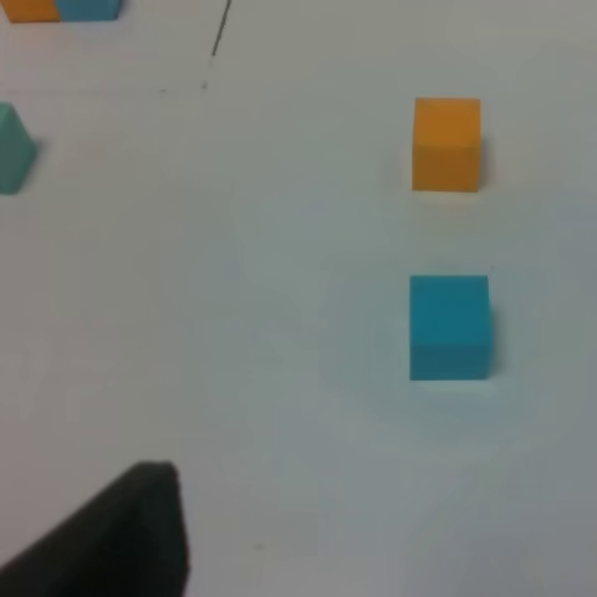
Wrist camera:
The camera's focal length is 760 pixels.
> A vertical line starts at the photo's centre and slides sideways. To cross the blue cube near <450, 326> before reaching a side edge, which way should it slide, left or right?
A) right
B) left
A)
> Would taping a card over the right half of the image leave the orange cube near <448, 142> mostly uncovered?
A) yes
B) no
B)
